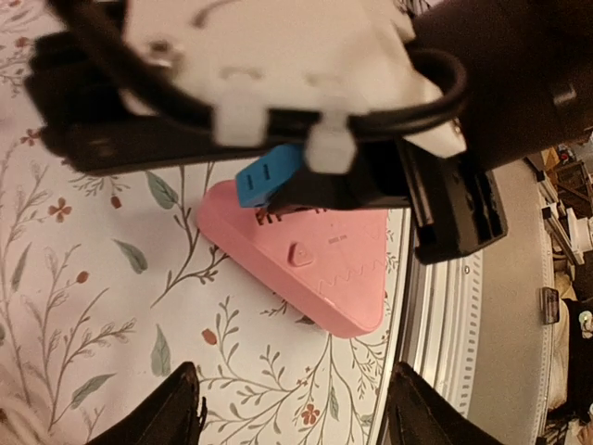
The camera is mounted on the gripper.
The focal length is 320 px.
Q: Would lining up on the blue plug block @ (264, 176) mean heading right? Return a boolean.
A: False
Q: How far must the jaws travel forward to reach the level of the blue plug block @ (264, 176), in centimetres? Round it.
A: 7
